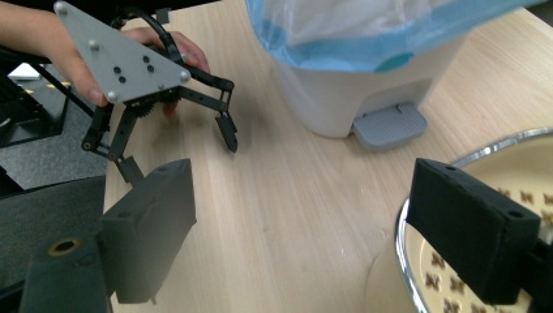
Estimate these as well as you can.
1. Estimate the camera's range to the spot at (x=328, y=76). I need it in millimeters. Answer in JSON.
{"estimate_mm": 233}
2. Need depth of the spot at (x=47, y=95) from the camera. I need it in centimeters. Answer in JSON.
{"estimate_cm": 137.2}
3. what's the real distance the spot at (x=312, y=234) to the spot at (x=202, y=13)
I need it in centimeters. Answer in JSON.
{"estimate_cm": 39.9}
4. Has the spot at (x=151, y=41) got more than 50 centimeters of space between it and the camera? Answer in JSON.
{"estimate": false}
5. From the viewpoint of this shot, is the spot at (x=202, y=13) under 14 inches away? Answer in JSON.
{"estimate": false}
